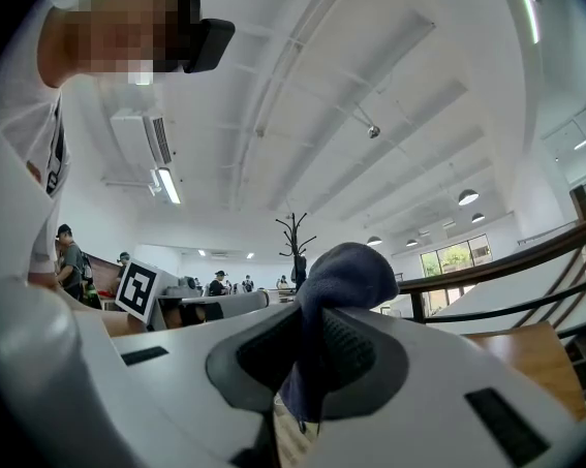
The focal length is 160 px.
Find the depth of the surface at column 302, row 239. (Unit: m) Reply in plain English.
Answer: 6.60 meters, roughly.
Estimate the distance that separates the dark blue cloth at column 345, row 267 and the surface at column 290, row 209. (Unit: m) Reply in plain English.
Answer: roughly 6.13 meters
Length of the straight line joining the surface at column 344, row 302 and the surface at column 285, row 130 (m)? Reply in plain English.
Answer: approx 3.75 meters
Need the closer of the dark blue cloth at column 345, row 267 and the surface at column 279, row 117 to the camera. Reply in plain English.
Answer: It looks like the dark blue cloth at column 345, row 267 is nearer.
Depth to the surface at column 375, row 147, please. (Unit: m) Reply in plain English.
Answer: 3.51 meters.
